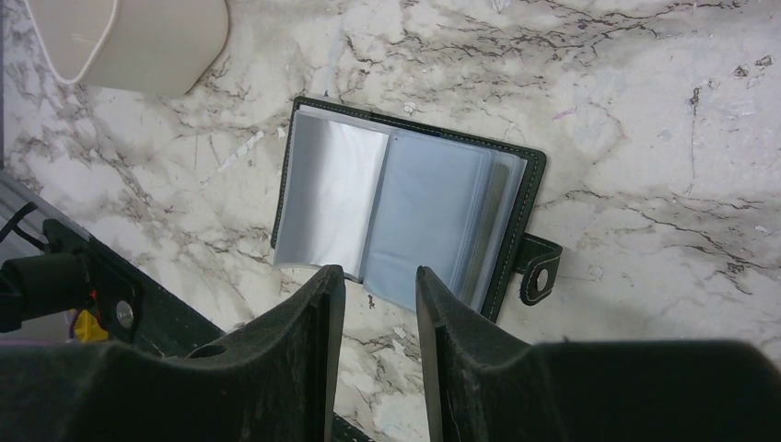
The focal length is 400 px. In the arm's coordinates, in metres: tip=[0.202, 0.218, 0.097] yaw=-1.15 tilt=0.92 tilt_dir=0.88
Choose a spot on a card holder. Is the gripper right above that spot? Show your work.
Card holder: at (486, 248)
Where the gripper would land: (449, 250)
Error right in the image ≈ 0.018 m
Error up in the image ≈ 0.002 m
Image right, in the arm's axes = (cos(yaw), sin(yaw)) = (cos(-1.15), sin(-1.15)) = (0.408, -0.913)
Image up, in the arm's axes = (-sin(yaw), cos(yaw)) = (0.913, 0.408)
Move = error right × image right + error up × image up = 0.018 × (0.408, -0.913) + 0.002 × (0.913, 0.408) = (0.009, -0.016) m
Target = tip + move = (0.202, 0.218) + (0.009, -0.016) = (0.211, 0.202) m
Length of the move = √(0.009² + (-0.016)²) = 0.018 m
Lined up (within 0.02 m)? 0.018 < 0.02, so yes
